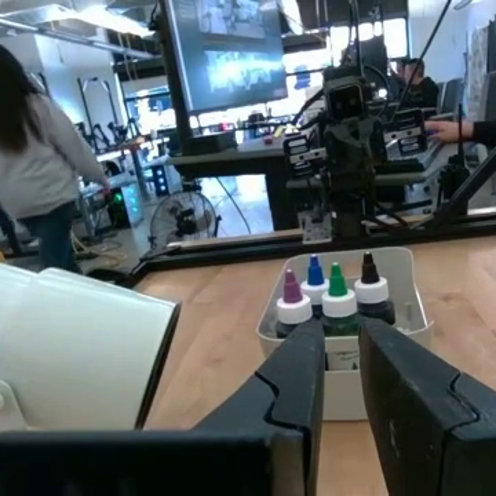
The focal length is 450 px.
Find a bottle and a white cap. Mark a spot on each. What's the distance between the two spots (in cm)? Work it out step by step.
Bottle: pixel (372, 291), depth ≈ 35.8 cm
White cap: pixel (294, 312), depth ≈ 33.6 cm
Difference in the image plane ≈ 6.4 cm
Depth difference = 35.8 − 33.6 = 2.2 cm
Distance = √(difference in the image plane² + depth difference²) = √(6.4² + 2.2²) = 6.8 cm
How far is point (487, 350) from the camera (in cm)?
43.4
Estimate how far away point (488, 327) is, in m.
0.473
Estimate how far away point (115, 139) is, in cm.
464.5
